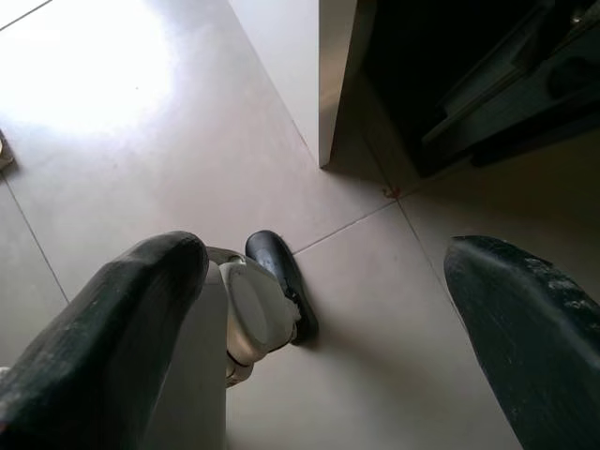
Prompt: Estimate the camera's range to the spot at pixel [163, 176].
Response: About 66.3 centimetres from the camera.

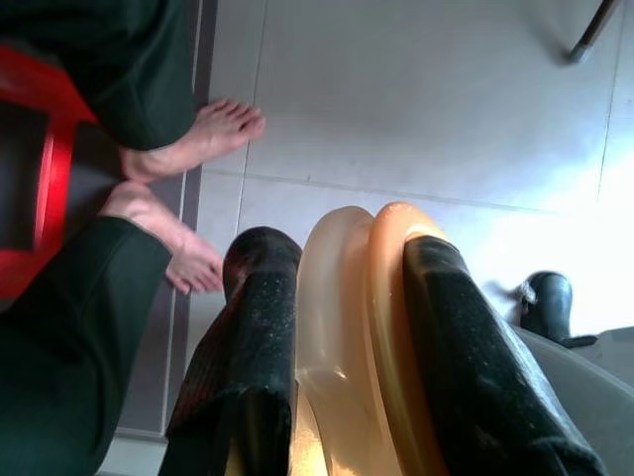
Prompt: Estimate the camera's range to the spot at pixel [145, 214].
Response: About 57.0 centimetres from the camera.

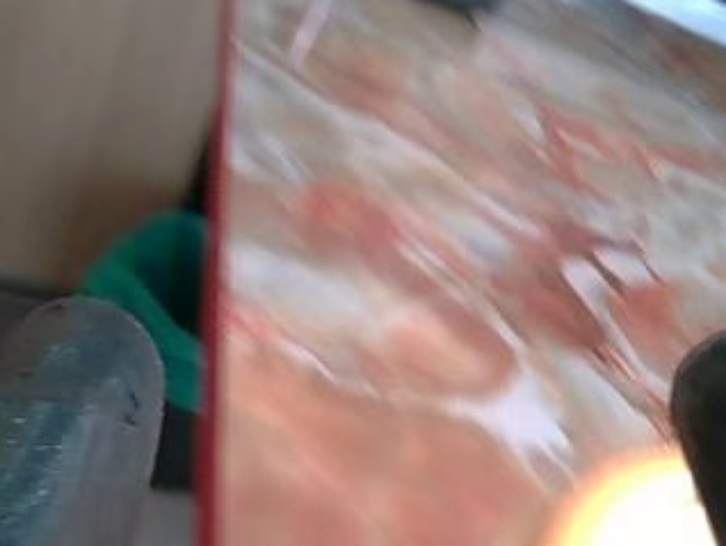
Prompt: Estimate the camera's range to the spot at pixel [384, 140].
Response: About 38.8 centimetres from the camera.

